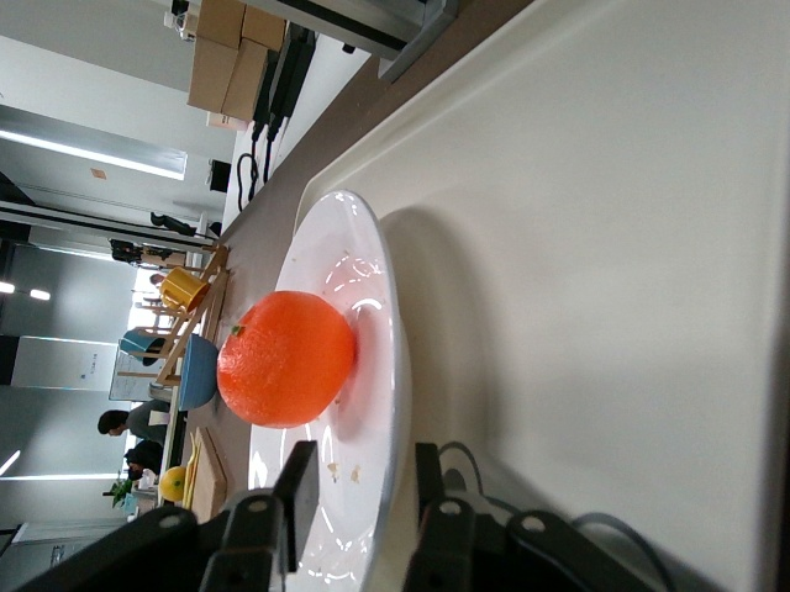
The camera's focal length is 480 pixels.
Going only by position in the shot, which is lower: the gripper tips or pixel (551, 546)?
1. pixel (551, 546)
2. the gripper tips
1
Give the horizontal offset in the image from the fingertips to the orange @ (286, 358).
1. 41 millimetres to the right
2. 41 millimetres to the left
2
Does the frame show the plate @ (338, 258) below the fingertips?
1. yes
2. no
2
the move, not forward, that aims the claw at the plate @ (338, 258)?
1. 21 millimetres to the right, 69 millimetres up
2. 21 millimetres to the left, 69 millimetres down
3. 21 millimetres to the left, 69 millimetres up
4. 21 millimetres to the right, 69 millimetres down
3
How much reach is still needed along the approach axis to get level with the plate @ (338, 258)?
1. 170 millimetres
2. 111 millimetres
2
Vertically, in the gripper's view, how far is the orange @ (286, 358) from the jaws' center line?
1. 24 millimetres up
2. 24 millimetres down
1
